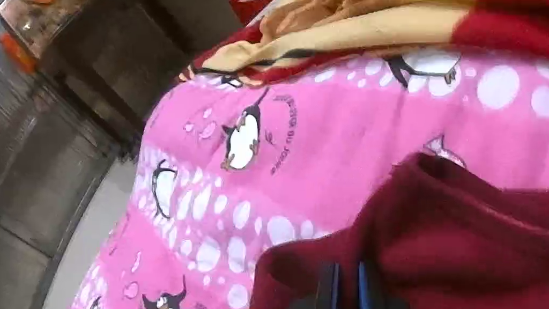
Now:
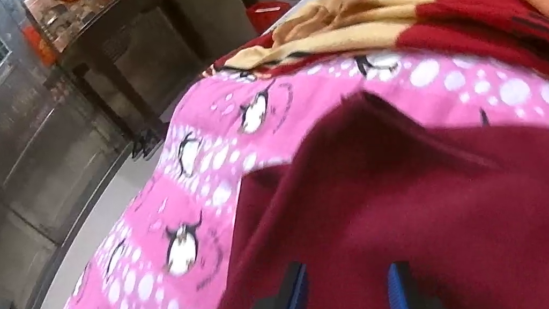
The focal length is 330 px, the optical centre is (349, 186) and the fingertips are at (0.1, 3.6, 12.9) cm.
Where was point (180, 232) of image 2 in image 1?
[161, 305]
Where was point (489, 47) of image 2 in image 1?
out of view
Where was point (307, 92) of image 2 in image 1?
[318, 109]
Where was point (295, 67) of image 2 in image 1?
[296, 71]
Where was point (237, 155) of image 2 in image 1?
[224, 202]
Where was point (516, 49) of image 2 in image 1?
out of view
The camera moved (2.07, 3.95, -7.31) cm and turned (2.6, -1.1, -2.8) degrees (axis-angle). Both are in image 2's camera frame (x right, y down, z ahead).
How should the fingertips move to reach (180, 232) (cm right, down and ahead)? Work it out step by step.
Match in image 1: (161, 305)
Lens distortion: too large to triangulate
Depth by eye ≈ 25.1 cm
Right of the camera ≈ -14.3 cm
Down from the camera ≈ 3.9 cm
Offset = (right, down, depth) − fingertips = (-14.3, 3.9, 25.1) − (0.1, 3.6, 12.9) = (-14.4, 0.3, 12.2) cm
Between the fingers? no
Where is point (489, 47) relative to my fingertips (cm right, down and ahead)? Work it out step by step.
Match in image 1: out of view, so can't triangulate
Depth by eye ≈ 18.4 cm
Right of the camera ≈ 8.9 cm
Down from the camera ≈ -8.9 cm
Offset = (right, down, depth) − fingertips = (8.9, -8.9, 18.4) − (0.1, 3.6, 12.9) = (8.8, -12.5, 5.5) cm
Between the fingers? no
